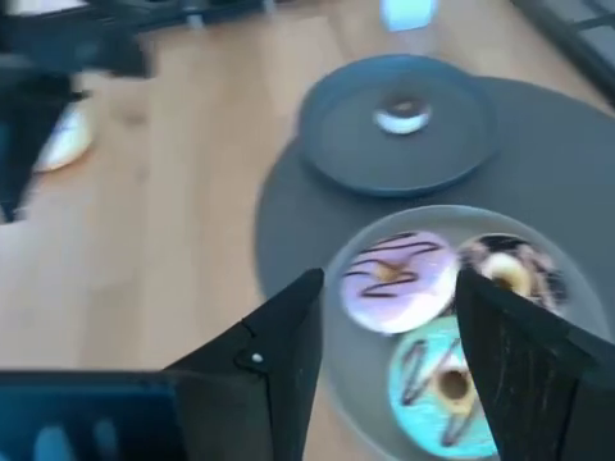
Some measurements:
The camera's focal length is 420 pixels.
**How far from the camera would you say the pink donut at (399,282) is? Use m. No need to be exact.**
0.26 m

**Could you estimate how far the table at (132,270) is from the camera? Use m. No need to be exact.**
0.38 m

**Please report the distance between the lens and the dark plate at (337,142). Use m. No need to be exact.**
0.42 m

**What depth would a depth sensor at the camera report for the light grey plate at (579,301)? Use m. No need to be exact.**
0.27 m

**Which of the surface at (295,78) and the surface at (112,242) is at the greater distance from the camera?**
the surface at (295,78)

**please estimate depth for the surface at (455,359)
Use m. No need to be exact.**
0.25 m

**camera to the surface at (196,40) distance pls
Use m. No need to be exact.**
0.59 m

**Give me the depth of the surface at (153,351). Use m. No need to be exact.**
0.33 m

